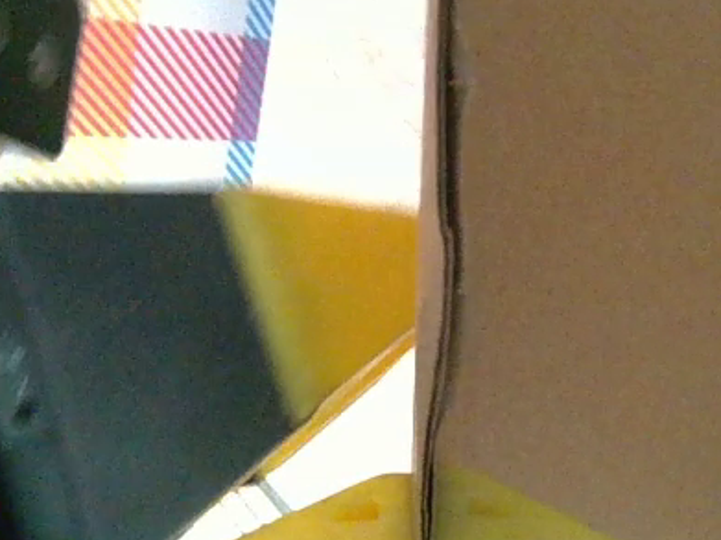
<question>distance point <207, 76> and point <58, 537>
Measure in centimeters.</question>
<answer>52 cm</answer>
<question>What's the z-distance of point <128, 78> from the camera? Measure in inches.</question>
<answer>22 in</answer>
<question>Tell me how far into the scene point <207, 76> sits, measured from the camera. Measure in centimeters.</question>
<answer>58 cm</answer>
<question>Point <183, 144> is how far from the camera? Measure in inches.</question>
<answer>23 in</answer>
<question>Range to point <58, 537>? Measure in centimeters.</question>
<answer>11 cm</answer>
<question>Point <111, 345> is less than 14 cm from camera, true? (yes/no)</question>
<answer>yes</answer>
